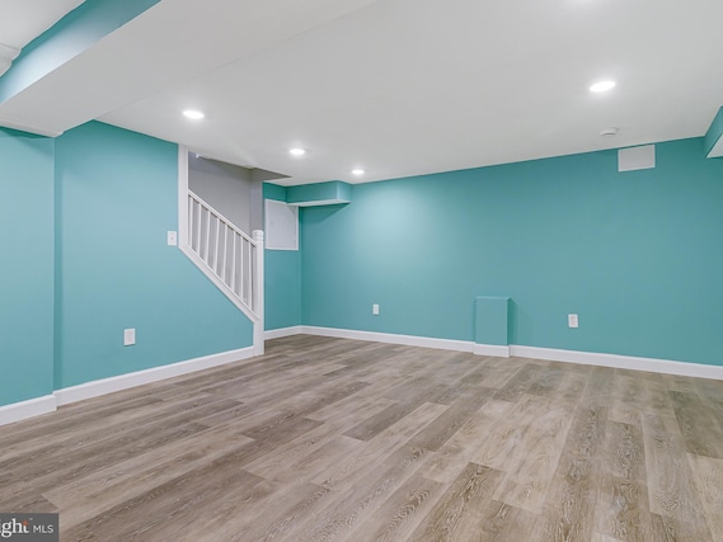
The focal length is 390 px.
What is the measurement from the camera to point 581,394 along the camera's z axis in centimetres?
298

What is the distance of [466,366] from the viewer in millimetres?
3887

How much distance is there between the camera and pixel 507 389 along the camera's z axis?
3133 mm

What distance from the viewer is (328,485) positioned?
1752 mm

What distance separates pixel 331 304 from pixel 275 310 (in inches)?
31.4

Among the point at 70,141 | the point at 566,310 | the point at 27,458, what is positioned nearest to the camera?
the point at 27,458

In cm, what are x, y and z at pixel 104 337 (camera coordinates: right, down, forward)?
(-203, 52, 316)

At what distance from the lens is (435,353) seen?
449cm

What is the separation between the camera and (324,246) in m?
5.76

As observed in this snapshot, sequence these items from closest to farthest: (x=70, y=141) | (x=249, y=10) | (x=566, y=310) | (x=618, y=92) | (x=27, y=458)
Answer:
(x=249, y=10)
(x=27, y=458)
(x=618, y=92)
(x=70, y=141)
(x=566, y=310)

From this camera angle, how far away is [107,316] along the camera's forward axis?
125 inches

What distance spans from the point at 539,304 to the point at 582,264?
60cm

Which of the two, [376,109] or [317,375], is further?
[317,375]

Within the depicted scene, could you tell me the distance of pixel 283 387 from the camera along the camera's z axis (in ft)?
10.6

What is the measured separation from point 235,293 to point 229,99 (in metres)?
2.13

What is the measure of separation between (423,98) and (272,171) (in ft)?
8.88

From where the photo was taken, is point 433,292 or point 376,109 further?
point 433,292

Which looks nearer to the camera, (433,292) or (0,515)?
(0,515)

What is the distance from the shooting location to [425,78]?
2.37 metres

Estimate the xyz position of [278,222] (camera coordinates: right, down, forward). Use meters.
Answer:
(-1.17, -0.69, 5.56)

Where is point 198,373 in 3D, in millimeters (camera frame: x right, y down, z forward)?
(-1516, 964, 3688)

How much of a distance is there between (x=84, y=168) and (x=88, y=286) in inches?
35.8

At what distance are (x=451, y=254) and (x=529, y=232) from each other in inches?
36.6
